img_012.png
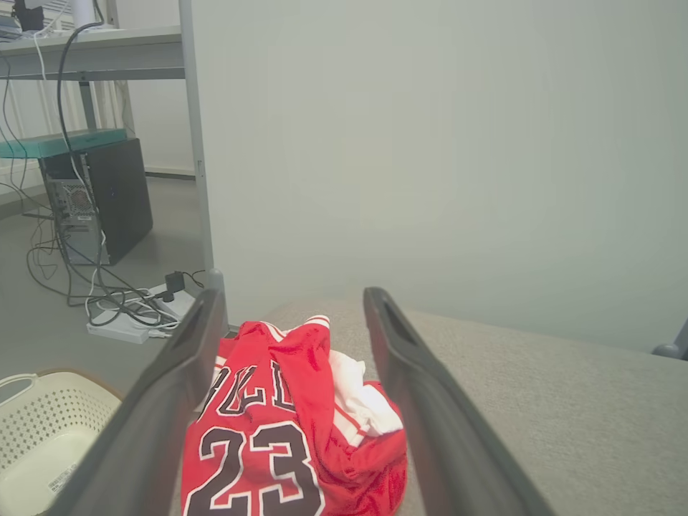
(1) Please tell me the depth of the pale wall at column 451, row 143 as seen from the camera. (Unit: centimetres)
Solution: 65.9 cm.
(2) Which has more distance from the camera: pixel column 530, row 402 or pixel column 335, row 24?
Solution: Pixel column 335, row 24.
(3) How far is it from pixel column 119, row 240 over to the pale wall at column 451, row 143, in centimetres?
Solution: 147.0 cm.
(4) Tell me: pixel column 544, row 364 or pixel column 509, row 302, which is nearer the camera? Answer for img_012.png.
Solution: Pixel column 544, row 364.
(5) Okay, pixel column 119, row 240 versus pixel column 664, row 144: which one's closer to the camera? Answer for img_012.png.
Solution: Pixel column 664, row 144.
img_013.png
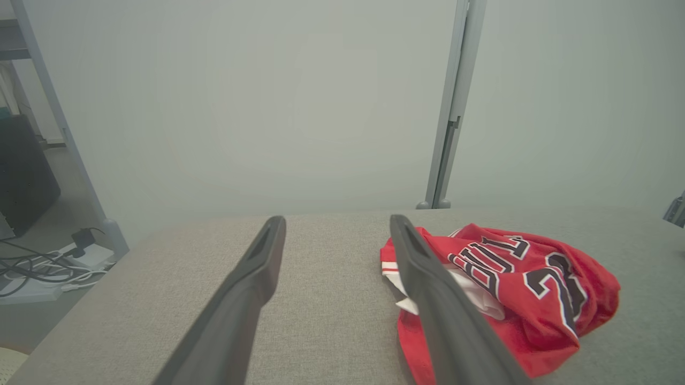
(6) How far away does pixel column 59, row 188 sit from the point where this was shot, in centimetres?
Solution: 159.6 cm.
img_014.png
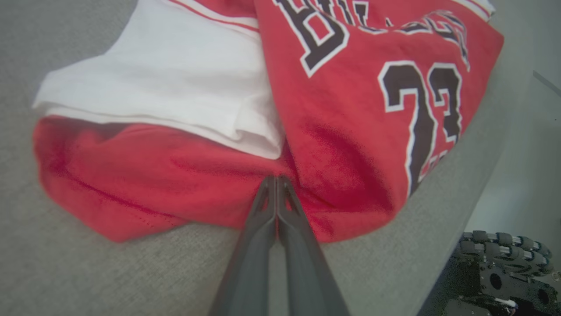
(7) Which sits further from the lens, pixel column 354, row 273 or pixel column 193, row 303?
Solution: Pixel column 354, row 273.
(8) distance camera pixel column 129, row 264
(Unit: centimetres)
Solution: 9.9 cm.
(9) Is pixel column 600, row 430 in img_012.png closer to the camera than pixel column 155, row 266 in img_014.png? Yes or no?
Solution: No.
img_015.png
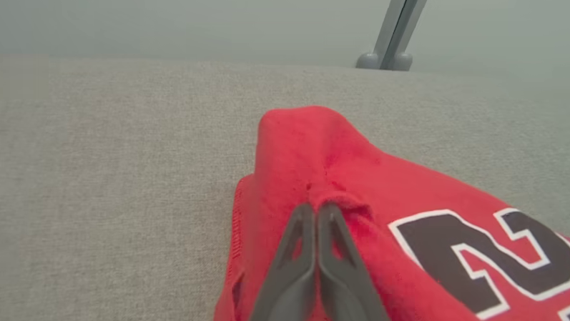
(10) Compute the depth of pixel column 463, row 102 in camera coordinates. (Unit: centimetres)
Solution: 32.0 cm.
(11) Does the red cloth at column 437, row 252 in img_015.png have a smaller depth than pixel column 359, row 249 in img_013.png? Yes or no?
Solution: Yes.
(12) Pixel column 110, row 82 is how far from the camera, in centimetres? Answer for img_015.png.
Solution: 27.6 cm.
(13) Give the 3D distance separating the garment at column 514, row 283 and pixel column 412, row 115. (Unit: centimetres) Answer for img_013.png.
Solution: 57.8 cm.
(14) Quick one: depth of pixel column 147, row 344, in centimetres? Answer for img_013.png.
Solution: 27.0 cm.
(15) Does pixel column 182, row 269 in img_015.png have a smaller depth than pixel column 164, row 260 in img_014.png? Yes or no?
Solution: No.
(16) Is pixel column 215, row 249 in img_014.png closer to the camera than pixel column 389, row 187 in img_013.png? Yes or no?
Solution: Yes.
